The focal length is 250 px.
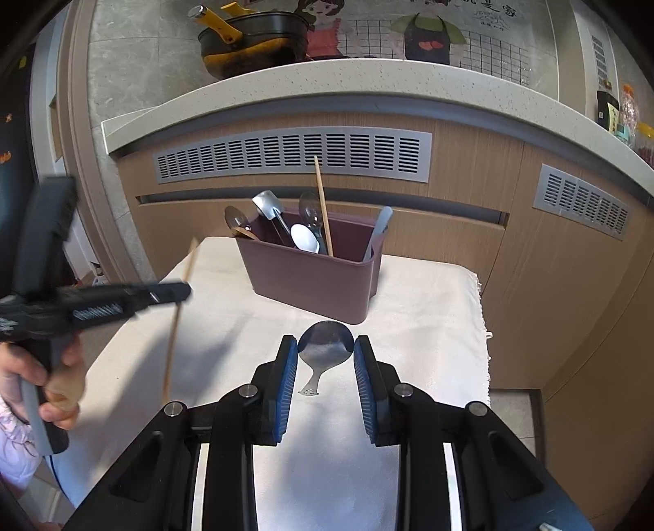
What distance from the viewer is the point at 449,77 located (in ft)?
0.730

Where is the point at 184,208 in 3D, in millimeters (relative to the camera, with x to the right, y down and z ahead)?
(-338, -162, 518)

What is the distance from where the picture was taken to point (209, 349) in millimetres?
294

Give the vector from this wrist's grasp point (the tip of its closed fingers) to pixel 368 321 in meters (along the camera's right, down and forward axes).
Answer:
(0.054, 0.022, 0.195)

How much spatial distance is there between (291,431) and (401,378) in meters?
0.130

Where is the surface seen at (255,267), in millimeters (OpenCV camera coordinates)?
(-95, -13, 331)

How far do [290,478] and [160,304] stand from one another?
7.49 inches

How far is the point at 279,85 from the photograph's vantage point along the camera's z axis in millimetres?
292

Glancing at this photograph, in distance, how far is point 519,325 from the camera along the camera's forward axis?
0.441 metres

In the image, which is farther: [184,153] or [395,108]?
[184,153]

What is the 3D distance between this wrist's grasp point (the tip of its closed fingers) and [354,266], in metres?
0.137

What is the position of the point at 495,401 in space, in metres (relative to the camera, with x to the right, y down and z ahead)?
(0.578, 0.427, 0.638)

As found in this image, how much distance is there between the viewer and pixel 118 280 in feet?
1.952

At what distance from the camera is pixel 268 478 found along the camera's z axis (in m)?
0.172

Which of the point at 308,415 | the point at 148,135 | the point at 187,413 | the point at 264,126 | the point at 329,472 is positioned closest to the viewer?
the point at 187,413

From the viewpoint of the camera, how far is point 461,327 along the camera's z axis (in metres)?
0.292

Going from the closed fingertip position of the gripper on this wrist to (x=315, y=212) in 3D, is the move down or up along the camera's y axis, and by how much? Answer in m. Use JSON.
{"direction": "up", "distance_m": 0.120}

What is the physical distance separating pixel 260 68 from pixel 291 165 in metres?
0.357

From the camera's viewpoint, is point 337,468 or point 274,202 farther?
point 274,202

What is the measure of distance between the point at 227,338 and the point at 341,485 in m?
0.229

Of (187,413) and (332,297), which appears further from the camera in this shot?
(332,297)

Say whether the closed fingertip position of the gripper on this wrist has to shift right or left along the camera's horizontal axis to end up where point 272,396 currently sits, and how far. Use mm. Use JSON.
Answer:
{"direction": "left", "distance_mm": 19}

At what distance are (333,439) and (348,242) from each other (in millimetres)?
238

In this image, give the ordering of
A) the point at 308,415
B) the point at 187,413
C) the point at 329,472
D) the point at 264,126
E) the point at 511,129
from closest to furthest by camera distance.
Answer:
the point at 187,413 < the point at 329,472 < the point at 308,415 < the point at 511,129 < the point at 264,126

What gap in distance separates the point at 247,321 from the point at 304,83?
35.2cm

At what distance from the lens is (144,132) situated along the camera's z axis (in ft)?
1.256

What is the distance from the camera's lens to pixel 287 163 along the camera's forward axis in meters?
0.394
